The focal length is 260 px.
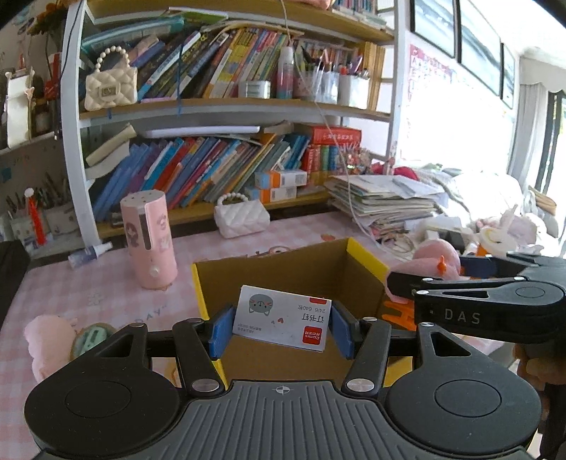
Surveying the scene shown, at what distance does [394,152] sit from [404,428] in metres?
0.946

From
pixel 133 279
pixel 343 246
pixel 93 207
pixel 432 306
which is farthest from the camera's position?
pixel 93 207

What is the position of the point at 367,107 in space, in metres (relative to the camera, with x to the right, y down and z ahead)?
(0.272, -0.449, 0.753)

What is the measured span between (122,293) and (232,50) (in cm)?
62.8

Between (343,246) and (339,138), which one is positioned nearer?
(343,246)

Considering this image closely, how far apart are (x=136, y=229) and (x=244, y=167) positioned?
0.401m

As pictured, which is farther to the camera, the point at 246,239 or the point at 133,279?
the point at 246,239

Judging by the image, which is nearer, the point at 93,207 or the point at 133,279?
the point at 133,279

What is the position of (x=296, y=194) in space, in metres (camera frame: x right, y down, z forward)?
(0.036, -0.152, 0.776)

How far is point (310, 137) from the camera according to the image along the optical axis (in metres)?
0.800

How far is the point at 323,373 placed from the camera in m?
0.315

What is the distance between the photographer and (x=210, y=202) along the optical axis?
714mm

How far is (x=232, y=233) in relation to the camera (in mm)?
608

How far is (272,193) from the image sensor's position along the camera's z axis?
2.392ft

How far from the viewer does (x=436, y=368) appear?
0.061 metres

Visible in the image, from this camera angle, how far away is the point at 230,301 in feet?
1.187

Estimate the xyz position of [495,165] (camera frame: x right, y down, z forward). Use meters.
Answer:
(2.206, -0.835, 2.021)

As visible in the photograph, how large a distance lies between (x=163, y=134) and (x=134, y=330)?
580mm

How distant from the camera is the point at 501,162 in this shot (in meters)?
2.100

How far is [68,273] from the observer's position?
445mm

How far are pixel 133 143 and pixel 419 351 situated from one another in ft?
2.324

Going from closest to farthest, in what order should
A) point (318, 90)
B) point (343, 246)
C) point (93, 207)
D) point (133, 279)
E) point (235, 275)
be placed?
point (235, 275), point (343, 246), point (133, 279), point (93, 207), point (318, 90)

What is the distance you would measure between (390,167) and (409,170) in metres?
0.108
